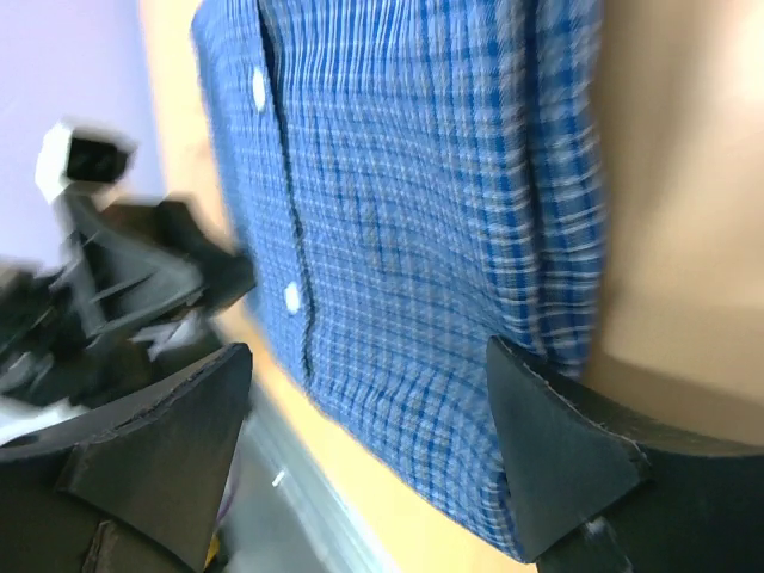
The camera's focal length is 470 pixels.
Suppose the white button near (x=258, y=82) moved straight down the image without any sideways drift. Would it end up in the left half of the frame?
Yes
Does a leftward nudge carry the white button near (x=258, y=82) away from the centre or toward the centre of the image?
Away from the centre
